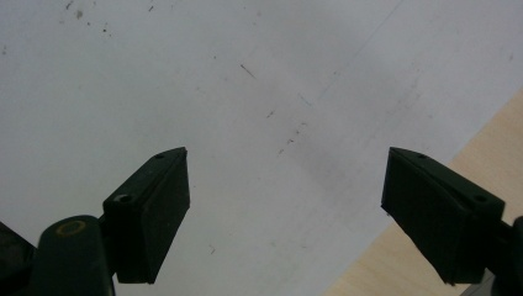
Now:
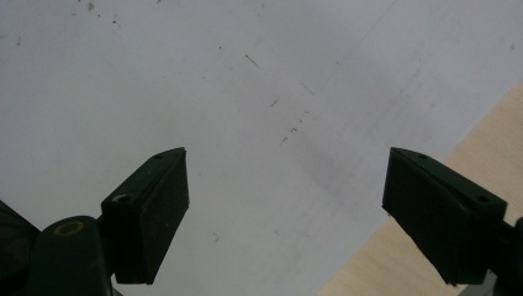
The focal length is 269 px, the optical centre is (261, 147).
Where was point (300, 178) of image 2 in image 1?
[297, 189]
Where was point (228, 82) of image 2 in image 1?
[223, 92]
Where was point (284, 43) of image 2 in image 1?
[280, 53]
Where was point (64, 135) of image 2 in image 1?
[55, 147]
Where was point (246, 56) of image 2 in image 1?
[241, 66]
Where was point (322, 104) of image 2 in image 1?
[319, 115]
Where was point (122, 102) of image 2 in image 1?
[114, 114]
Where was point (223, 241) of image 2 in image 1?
[220, 253]
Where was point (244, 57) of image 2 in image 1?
[240, 67]
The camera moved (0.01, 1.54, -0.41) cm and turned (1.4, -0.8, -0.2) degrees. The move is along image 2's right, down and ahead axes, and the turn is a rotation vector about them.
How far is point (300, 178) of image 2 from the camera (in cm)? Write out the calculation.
Match in image 1: (297, 189)
Lens distortion: small
Corrected for the turn = (297, 189) rotated by (-1.4, 0.8, 0.2) degrees = (301, 196)
Parallax in y = 196 - 178 = 18 px
Pixels from centre = 196 - 147 = 49 px
Depth = (focal length * move down - pixels from centre * move ahead) / parallax = (269 * 1.54 - 49 * (-0.41)) / 18 = (414.26 - (-20.09)) / 18 = 434.35 / 18 = 24.1 cm
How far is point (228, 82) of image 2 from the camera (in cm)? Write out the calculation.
Match in image 1: (223, 92)
Lens distortion: small
Corrected for the turn = (223, 92) rotated by (-1.4, 0.8, 0.2) degrees = (227, 99)
Parallax in y = 99 - 82 = 17 px
Pixels from centre = 99 - 147 = -48 px
Depth = (focal length * move down - pixels from centre * move ahead) / parallax = (269 * 1.54 - (-48) * (-0.41)) / 17 = (414.26 - 19.68) / 17 = 394.58 / 17 = 23.2 cm
